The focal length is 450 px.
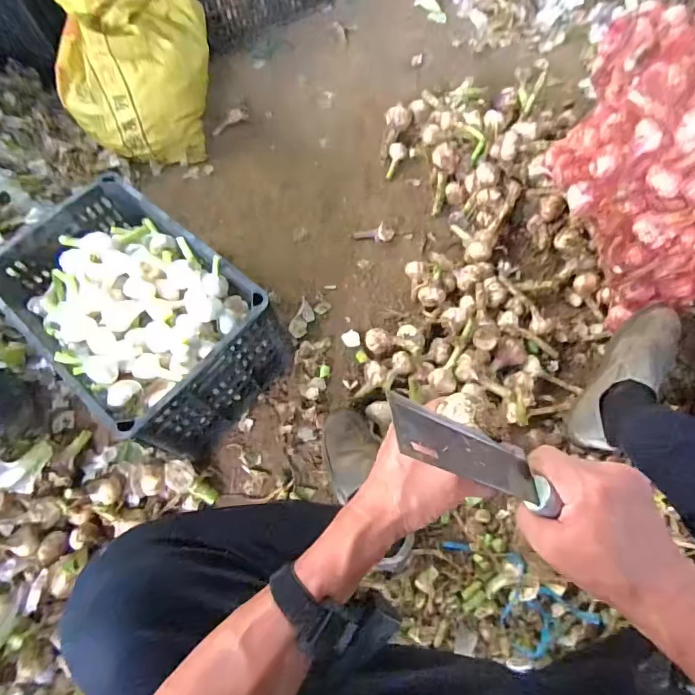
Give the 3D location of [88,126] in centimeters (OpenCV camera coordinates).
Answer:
(-62.9, -54.1, 115.2)

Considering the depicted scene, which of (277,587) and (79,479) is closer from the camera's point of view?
(277,587)

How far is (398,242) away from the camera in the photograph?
104.0cm

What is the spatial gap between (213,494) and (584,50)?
1.508m

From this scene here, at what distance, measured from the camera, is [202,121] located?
1235mm

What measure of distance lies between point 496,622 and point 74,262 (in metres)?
0.920

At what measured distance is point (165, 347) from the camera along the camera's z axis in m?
0.749

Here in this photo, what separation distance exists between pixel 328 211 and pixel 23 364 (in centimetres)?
74.0

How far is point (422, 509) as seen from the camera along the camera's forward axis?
12.61 inches

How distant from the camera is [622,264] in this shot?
2.441 feet

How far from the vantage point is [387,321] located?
947 millimetres

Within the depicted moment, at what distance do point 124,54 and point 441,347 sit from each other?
3.223 ft

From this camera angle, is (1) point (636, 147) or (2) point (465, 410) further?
(1) point (636, 147)

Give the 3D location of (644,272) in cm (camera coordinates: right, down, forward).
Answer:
(50.6, -12.7, 72.1)

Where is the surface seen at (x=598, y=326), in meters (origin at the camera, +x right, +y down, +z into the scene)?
(0.530, -0.044, 0.897)

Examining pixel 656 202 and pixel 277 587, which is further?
pixel 656 202

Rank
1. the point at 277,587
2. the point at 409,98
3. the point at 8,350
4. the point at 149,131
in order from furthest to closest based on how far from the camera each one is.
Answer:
the point at 409,98 > the point at 149,131 > the point at 8,350 > the point at 277,587

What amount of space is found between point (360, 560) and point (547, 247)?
2.828 feet

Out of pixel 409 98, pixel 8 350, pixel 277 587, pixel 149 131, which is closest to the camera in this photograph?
pixel 277 587

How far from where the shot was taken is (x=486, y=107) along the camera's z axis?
1.030 metres

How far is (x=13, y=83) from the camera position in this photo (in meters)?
1.259

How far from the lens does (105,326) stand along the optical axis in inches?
29.80

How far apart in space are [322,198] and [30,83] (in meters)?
0.872
